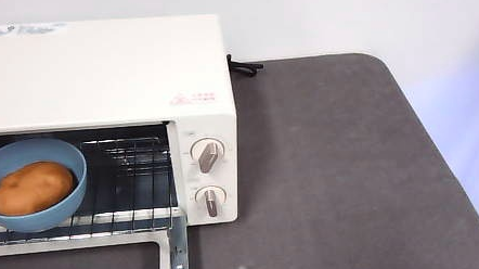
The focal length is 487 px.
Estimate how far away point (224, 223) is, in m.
0.661
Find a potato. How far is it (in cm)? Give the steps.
Pixel: (32, 184)
Endpoints: (21, 169), (41, 211)
Apparent size = √((41 − 21)² + (211 − 169)²) = 47 px
True size ≈ 5.2 cm
Distance = focal length × true size / apparent size = 487 × 5.2 / 47 = 53.9 cm
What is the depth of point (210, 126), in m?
0.506
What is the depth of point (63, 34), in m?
0.594
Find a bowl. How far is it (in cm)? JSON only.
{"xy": [62, 207], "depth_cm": 51.4}
